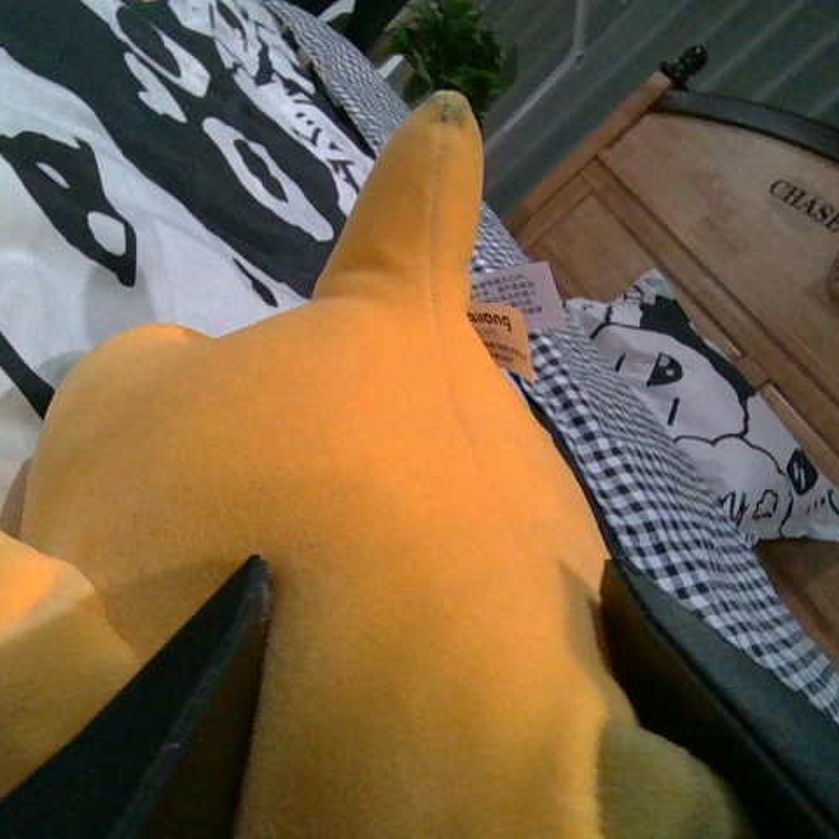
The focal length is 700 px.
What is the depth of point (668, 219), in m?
1.643
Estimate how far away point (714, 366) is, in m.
1.371
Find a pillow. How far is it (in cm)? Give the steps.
Location: (707, 409)
Opposite edges: (612, 301), (821, 541)
Apparent size = sqrt((821 - 612)^2 + (541 - 301)^2) = 318 px
Physical size ≈ 61.7 cm
Distance from the camera = focal length * physical size / apparent size = 700 * 61.7 / 318 = 135.8 cm
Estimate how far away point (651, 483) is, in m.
0.675
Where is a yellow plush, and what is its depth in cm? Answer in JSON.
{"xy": [339, 436], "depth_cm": 11.3}
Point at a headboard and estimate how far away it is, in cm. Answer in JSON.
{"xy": [792, 264], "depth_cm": 144.4}
